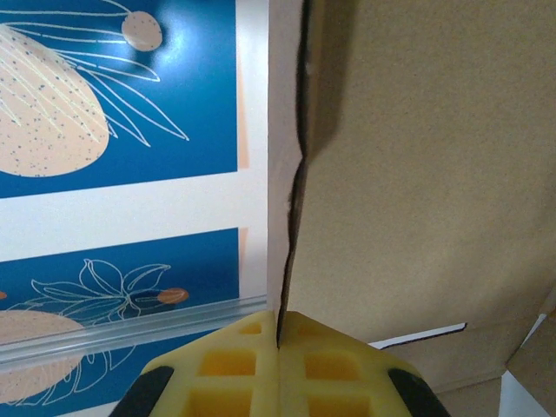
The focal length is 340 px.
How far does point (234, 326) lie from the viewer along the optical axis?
0.081 m

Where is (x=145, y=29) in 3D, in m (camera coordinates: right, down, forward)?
(-0.122, -0.167, 0.316)

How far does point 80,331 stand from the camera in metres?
0.684

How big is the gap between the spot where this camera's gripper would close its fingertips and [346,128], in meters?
0.064

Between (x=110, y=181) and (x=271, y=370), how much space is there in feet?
1.416

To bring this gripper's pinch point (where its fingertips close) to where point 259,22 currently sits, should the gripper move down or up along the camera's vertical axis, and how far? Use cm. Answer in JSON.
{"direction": "up", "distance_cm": 21.8}

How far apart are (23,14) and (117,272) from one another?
40.4cm

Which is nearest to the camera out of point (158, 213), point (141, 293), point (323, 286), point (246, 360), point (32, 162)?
point (246, 360)

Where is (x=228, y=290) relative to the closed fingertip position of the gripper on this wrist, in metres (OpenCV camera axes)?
(-0.103, 0.139, 0.624)

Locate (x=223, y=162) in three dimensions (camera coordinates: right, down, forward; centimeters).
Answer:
(-7.0, -6.1, 45.7)

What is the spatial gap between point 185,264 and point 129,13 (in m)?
0.413

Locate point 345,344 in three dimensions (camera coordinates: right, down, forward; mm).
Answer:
(15, 29, 73)

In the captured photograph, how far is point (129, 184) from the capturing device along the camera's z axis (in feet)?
1.465

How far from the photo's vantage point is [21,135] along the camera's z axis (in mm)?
362

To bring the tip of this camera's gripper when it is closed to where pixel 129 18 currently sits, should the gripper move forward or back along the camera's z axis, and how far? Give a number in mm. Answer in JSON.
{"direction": "forward", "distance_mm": 212}

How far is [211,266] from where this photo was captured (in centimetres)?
63.5

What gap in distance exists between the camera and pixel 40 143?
1.227 feet

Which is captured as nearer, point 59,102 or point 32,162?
point 59,102

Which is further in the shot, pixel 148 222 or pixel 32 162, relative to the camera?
pixel 148 222

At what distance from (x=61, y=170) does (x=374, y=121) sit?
1.360 feet

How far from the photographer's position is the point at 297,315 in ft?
0.287

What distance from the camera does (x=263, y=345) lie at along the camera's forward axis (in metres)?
0.072

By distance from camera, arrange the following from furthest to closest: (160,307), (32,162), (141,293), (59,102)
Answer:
(160,307), (141,293), (32,162), (59,102)

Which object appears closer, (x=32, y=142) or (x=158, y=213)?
(x=32, y=142)

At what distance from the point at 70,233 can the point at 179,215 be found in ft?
0.504

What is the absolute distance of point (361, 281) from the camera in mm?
146
